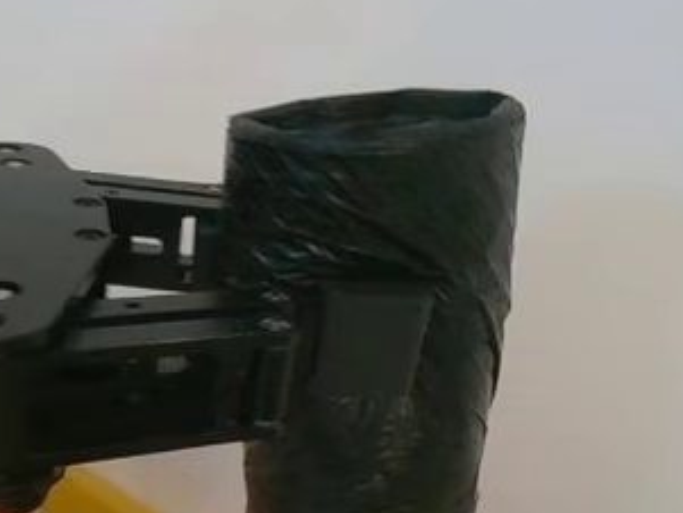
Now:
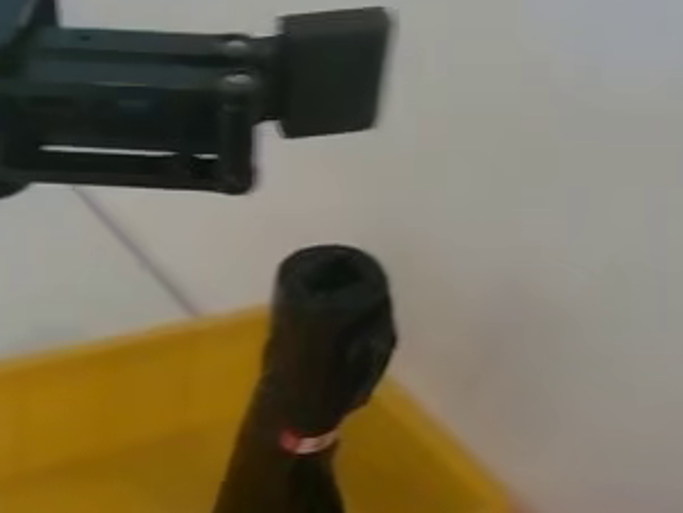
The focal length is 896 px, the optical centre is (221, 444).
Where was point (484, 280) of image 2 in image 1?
hidden
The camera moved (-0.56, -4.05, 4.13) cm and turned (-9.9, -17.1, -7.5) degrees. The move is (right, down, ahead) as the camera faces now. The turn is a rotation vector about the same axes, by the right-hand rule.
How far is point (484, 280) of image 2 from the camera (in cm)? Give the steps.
Same point in image 1: hidden, so can't triangulate
Estimated depth ~ 40.1 cm
